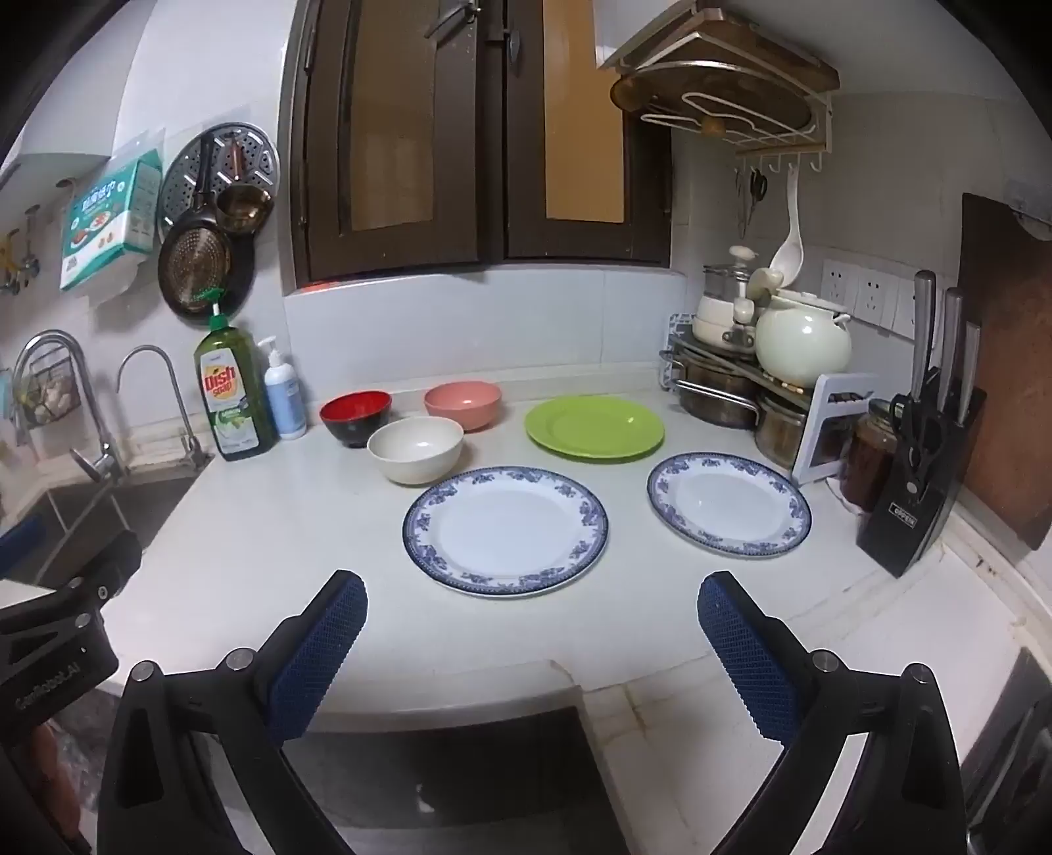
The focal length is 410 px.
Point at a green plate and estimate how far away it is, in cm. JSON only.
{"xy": [575, 425], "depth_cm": 65.7}
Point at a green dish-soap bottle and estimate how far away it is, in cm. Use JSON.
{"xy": [228, 378], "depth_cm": 51.0}
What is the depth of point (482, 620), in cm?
32.8
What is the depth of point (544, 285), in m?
0.68
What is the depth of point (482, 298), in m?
0.67
